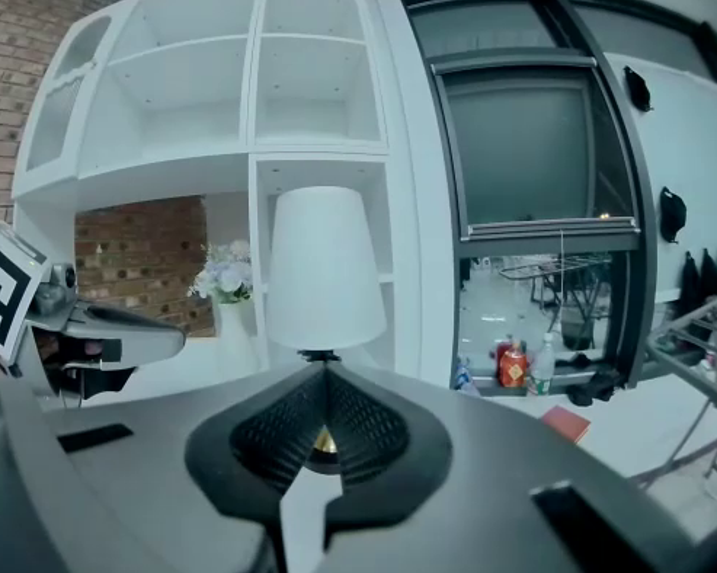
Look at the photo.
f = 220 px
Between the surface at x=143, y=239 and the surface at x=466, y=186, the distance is 55.1 inches.
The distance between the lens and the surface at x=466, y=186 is 32.1 inches.
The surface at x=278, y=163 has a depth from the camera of 14.0 inches.
